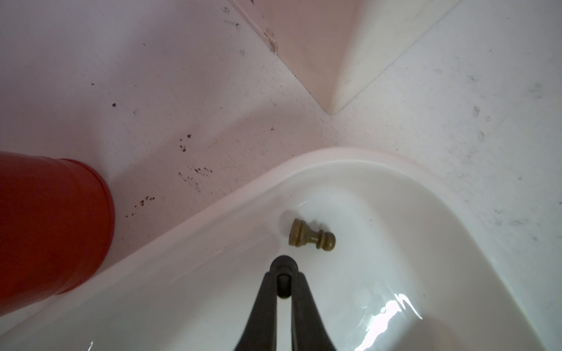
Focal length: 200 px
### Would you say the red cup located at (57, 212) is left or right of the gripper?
Left, I think.

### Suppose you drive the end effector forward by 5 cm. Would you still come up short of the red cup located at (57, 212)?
No.

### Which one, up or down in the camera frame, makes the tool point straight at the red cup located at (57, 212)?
Up, in its own frame.

